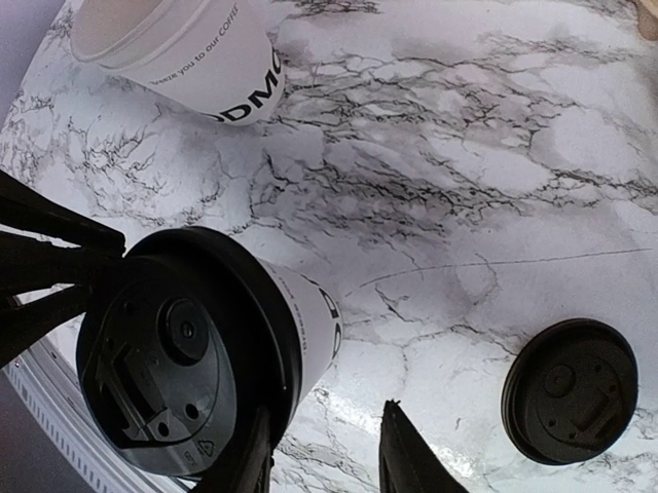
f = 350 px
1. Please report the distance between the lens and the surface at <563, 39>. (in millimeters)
About 176mm.
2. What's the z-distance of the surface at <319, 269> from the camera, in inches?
It's roughly 8.3in from the lens.
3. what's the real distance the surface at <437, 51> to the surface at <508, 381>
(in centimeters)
Best guess: 20.8cm.
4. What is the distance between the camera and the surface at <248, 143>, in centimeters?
23.5cm.
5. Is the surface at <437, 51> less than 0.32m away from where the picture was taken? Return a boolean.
True
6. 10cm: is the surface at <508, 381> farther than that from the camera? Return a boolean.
True
